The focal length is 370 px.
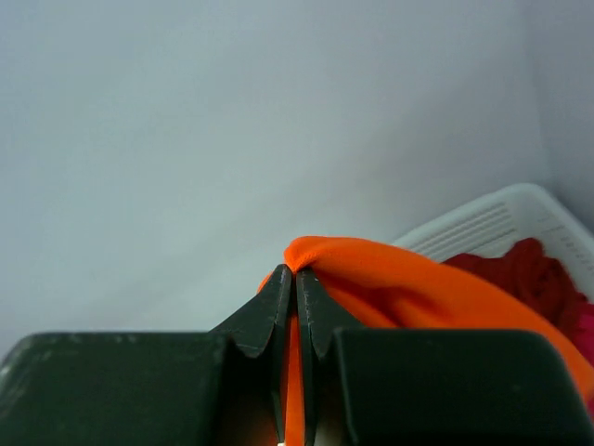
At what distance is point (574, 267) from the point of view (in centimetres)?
48.0

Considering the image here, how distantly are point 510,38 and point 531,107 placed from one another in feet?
0.365

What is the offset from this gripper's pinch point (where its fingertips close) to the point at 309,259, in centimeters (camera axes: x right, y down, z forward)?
(0.6, -0.6, -1.1)

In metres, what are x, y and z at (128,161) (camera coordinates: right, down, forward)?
(-0.229, -0.083, 0.504)

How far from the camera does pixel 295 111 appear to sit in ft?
1.554

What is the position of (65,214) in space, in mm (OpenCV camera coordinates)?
(-351, -11, 558)

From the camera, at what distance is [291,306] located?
0.116m

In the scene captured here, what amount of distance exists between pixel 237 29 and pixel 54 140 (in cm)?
28.3

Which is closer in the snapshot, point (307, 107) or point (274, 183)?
point (307, 107)

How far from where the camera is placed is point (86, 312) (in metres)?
0.727

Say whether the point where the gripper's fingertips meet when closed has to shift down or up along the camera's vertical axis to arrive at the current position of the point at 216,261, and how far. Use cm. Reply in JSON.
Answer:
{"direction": "down", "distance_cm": 5.1}

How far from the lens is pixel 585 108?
1.298ft

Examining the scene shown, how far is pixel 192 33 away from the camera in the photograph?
403 millimetres

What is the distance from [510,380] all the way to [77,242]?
26.82 inches

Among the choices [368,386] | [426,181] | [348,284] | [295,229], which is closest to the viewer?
[368,386]

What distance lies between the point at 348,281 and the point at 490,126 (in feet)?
1.542

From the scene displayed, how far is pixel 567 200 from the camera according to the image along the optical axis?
564 mm

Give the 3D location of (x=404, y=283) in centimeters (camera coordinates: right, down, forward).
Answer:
(4.6, 2.6, 15.3)

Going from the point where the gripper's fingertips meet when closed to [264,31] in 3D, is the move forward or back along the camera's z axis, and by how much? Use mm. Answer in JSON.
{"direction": "forward", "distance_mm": 258}

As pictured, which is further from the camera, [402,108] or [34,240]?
[34,240]

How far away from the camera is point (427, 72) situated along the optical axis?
45.1 centimetres

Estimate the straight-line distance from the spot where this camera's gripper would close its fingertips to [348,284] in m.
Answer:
0.024

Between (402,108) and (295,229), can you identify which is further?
(295,229)

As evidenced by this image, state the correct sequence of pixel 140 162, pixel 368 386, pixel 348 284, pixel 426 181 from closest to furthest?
1. pixel 368 386
2. pixel 348 284
3. pixel 140 162
4. pixel 426 181

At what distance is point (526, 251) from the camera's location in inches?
20.56

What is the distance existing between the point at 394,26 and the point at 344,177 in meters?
0.211

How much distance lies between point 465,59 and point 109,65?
1.392ft
